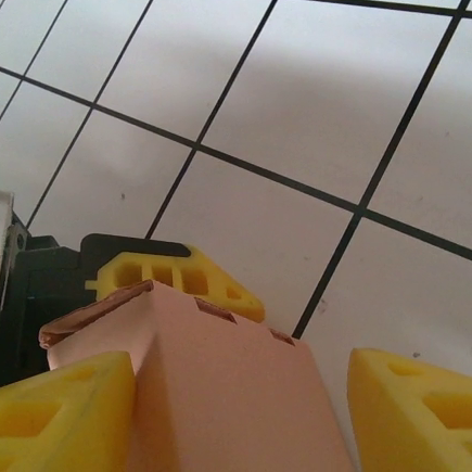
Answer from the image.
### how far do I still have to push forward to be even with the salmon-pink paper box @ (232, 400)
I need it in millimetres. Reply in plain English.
7 mm more.

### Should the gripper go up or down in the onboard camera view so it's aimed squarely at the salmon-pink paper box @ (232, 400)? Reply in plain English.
Needs to go down.

